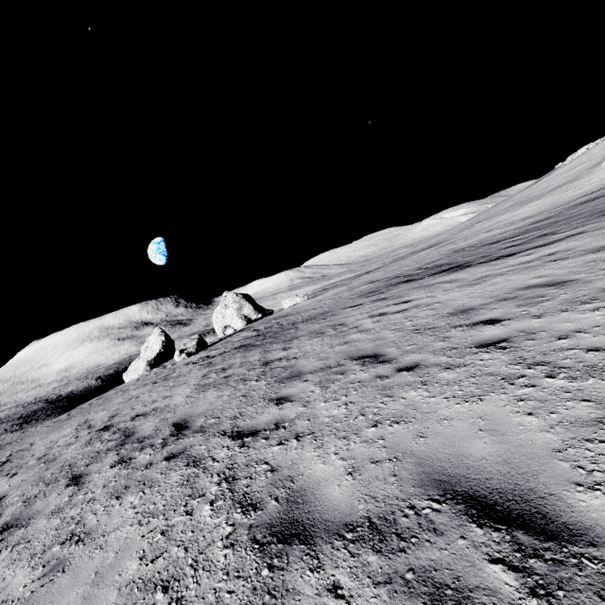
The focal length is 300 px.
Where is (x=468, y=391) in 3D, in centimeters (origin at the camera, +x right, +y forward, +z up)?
(205, 374, -111)

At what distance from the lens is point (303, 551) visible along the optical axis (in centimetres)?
245

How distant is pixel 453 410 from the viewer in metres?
3.50

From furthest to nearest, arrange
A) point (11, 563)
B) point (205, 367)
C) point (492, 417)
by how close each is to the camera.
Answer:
point (205, 367) > point (11, 563) > point (492, 417)

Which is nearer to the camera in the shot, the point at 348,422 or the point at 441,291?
the point at 348,422

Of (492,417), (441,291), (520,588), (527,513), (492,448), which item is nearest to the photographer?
(520,588)

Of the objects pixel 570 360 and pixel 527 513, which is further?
pixel 570 360

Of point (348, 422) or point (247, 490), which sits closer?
point (247, 490)

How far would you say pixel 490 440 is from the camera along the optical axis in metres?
2.88

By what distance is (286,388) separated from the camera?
6.17 metres

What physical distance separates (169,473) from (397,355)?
4.22 m

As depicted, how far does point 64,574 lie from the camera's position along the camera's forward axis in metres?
3.20

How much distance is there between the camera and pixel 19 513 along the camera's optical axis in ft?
16.7

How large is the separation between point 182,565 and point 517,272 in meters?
9.28

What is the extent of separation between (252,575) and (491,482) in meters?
2.05

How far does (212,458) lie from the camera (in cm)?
443

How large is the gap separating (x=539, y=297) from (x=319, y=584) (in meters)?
6.18

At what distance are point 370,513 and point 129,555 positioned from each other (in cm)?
255

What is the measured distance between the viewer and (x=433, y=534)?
2.21 meters

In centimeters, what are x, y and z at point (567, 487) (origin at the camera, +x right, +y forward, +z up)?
(192, 220, -134)

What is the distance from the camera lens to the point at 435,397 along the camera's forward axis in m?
3.88

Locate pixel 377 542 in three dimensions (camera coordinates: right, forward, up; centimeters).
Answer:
(57, 231, -183)

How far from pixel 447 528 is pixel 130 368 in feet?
145
